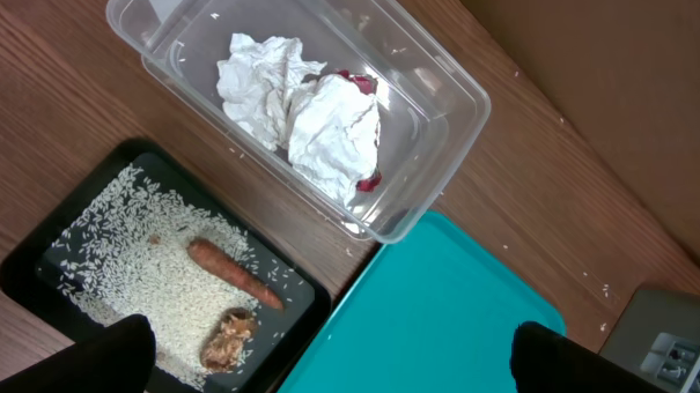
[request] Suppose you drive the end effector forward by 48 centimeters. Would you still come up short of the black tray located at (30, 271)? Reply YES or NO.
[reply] NO.
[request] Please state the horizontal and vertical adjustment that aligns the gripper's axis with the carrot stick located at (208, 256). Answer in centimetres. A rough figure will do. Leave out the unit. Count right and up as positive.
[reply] (-13, -14)
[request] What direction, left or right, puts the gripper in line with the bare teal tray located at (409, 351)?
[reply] right
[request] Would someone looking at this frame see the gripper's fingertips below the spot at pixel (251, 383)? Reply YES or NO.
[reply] NO.
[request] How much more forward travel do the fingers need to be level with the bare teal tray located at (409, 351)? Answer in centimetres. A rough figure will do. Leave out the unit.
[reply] 27
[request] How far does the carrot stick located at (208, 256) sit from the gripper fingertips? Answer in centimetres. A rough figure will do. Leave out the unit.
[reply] 32
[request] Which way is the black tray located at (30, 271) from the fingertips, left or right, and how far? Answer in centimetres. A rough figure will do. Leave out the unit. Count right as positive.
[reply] -30
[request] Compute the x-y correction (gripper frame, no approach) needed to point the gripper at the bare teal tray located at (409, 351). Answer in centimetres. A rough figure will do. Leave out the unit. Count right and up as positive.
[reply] (9, -30)
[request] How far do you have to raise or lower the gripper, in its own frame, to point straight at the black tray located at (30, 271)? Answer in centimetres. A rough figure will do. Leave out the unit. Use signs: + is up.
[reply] -15
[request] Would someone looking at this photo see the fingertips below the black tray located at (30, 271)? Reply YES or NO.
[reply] YES.
